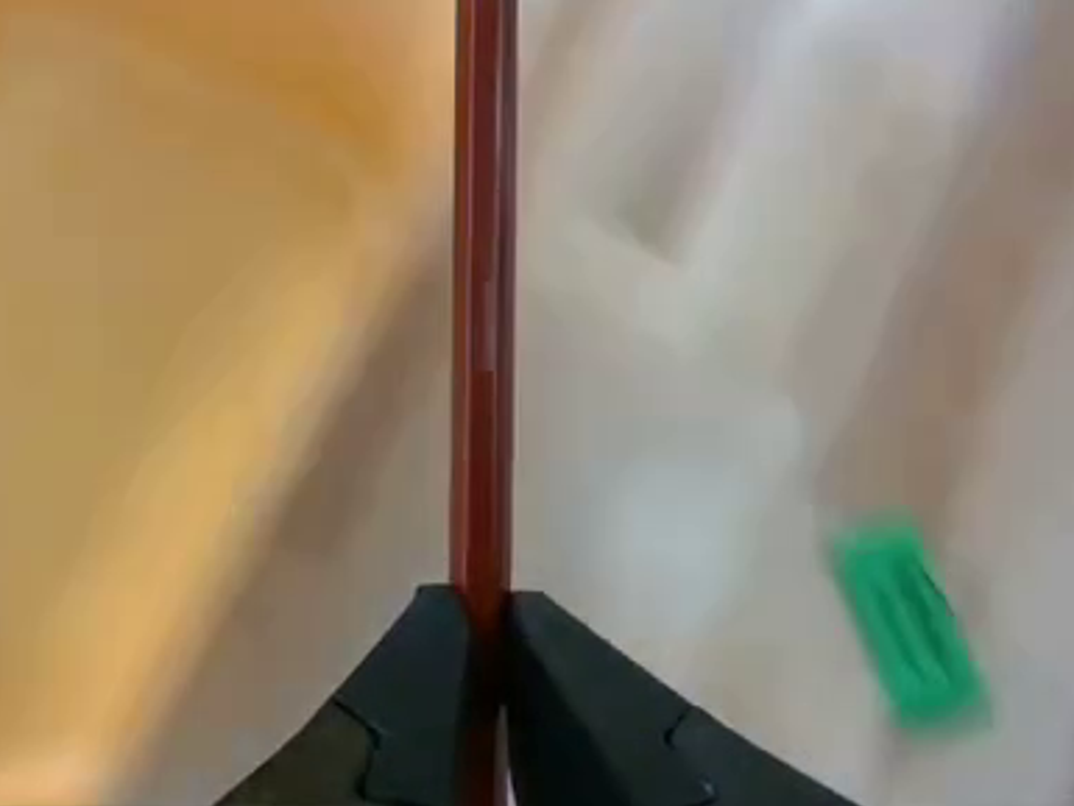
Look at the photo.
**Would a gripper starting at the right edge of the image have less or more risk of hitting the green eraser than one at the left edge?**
more

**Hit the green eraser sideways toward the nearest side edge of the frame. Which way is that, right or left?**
right

